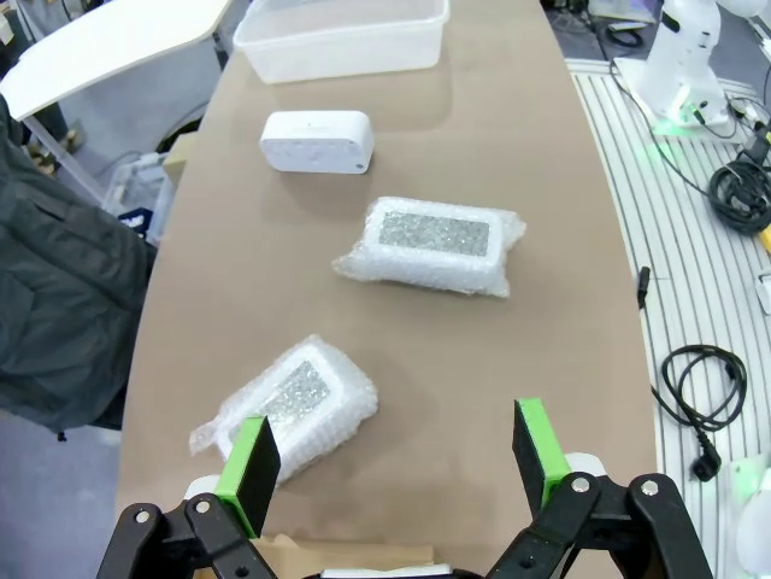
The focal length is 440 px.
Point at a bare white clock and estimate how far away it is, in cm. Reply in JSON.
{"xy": [316, 141], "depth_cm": 49.5}
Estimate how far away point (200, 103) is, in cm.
207.3
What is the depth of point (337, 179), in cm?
54.7
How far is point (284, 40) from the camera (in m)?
0.541
